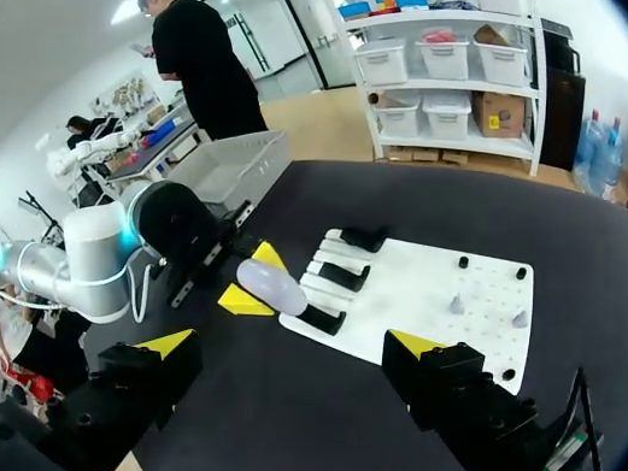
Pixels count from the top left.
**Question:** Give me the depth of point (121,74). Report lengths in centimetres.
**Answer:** ~259.6cm

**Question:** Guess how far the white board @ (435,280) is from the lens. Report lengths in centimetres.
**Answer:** ~27.3cm

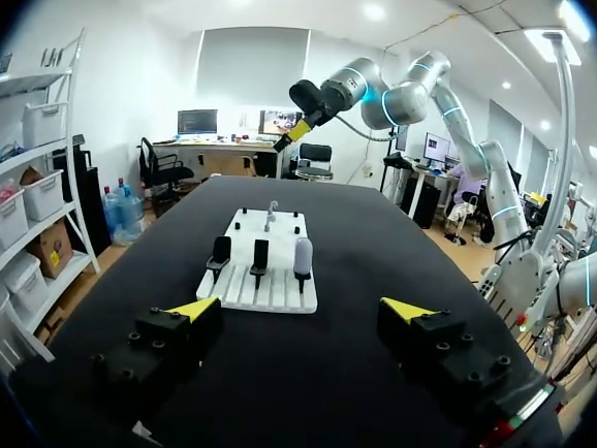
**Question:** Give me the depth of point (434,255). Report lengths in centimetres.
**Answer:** ~41.3cm

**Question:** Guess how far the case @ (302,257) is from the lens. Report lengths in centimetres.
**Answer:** ~27.7cm

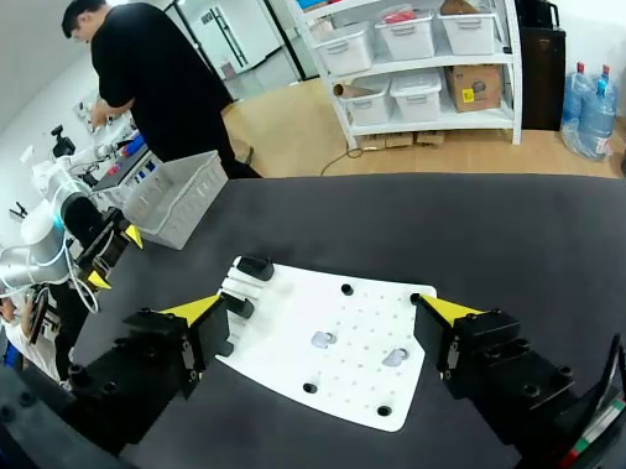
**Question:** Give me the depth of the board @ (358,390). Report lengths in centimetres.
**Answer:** ~22.5cm

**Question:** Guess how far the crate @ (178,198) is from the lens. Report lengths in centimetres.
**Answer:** ~48.3cm

